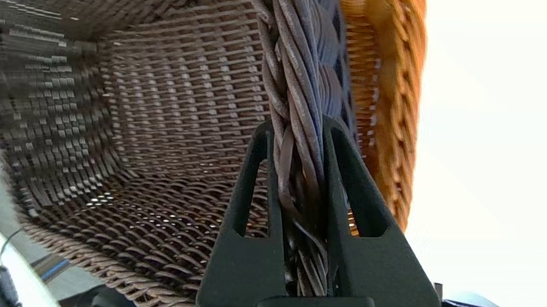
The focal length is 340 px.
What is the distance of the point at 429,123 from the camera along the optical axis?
0.995 feet

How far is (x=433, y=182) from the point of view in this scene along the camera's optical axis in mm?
322

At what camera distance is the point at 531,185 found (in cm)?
28.7

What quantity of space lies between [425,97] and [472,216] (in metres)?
0.12

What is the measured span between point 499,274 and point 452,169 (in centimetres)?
11.3

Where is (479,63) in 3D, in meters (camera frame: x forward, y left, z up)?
(0.269, -0.161, 0.071)

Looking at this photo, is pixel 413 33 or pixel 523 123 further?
pixel 523 123

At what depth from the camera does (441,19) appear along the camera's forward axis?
269 millimetres

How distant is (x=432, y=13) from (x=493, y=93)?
8.0 cm

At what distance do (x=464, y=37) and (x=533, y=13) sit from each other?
4.3cm

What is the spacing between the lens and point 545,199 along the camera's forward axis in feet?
0.94

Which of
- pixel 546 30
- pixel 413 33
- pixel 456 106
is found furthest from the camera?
pixel 456 106

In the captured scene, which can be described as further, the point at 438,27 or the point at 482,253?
the point at 482,253

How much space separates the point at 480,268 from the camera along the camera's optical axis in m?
0.33

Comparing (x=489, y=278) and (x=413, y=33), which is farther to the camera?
(x=489, y=278)

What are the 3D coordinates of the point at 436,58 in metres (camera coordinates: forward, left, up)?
(0.281, -0.134, 0.078)

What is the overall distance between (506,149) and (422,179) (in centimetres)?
7.1

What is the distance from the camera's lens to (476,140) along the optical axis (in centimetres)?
29.1

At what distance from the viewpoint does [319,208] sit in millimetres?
113

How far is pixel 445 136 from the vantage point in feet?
0.99

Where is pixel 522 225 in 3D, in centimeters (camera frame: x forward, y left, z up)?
(30.1, -21.6, -6.2)

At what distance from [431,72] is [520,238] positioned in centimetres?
16.7

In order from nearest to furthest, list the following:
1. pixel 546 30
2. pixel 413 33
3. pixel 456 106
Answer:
pixel 413 33 < pixel 546 30 < pixel 456 106
